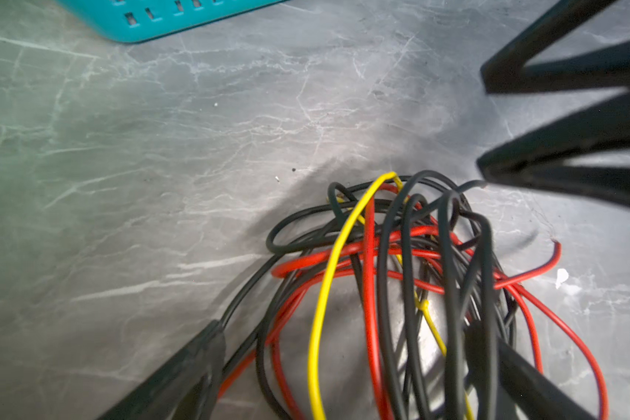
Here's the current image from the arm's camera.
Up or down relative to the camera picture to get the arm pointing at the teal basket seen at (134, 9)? up
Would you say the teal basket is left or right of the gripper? left
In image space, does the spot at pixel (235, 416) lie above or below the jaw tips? below
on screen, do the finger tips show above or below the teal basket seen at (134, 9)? below
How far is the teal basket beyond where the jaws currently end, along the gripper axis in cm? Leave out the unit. 7.7
